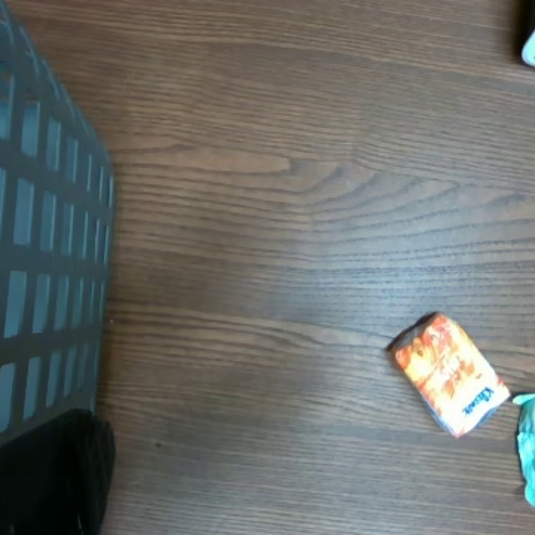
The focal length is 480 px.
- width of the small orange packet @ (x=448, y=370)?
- about 5.1cm
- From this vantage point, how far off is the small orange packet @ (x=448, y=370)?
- about 33.8cm
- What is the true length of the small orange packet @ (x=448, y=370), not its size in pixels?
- about 8.2cm
